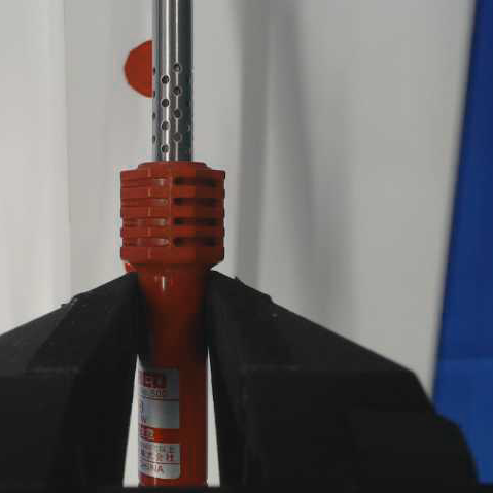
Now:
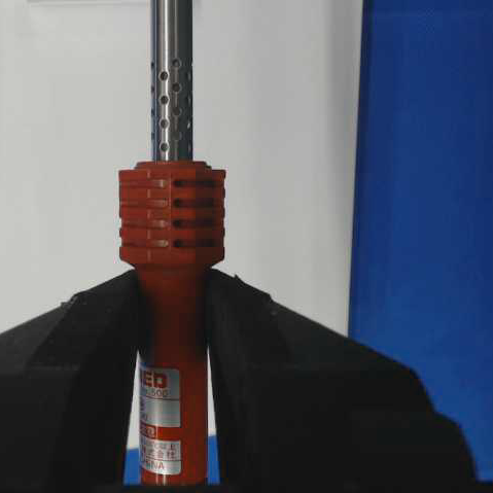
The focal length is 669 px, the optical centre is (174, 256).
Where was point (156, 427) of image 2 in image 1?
moved
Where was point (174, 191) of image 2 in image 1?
moved
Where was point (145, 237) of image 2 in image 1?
moved
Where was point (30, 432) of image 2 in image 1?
on the gripper
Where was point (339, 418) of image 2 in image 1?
on the gripper
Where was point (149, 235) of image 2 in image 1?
moved
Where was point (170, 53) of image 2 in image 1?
moved
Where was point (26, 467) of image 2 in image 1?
on the gripper
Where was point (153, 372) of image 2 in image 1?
moved
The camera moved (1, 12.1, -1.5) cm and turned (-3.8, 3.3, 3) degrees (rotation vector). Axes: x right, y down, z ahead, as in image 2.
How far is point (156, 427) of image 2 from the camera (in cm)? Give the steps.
Same point in image 1: it moved, so can't triangulate
Estimated depth ≈ 15.5 cm
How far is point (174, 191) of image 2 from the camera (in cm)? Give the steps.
Same point in image 1: it moved, so can't triangulate
Estimated depth ≈ 14.5 cm
